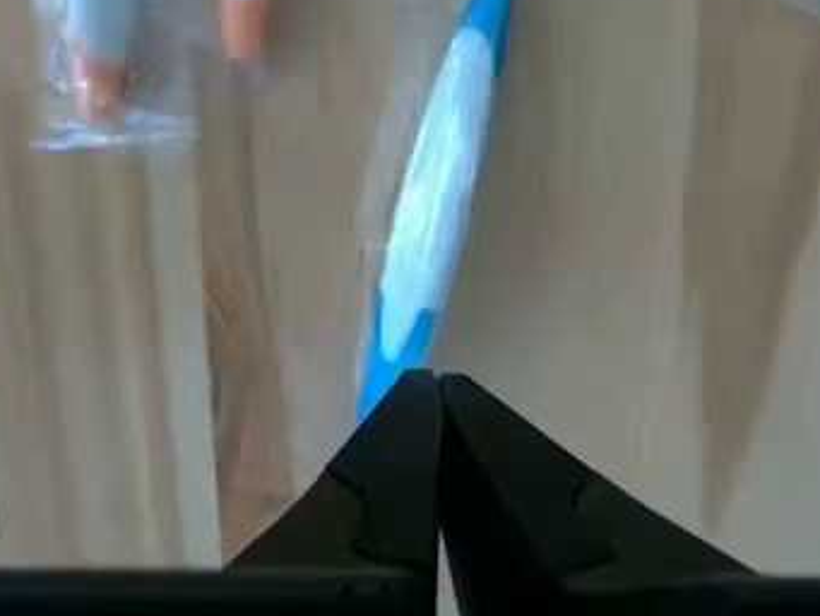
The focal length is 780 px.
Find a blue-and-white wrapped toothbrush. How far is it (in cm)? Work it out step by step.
Pixel: (426, 208)
Endpoints: (402, 189), (470, 206)
Apparent size = sqrt((470 - 402)^2 + (206 - 189)^2) = 70 px
True size ≈ 1.3 cm
Depth = focal length * true size / apparent size = 780 * 1.3 / 70 = 14.5 cm
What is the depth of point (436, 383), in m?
0.10
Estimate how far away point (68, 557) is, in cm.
16.2
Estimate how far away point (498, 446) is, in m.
0.08
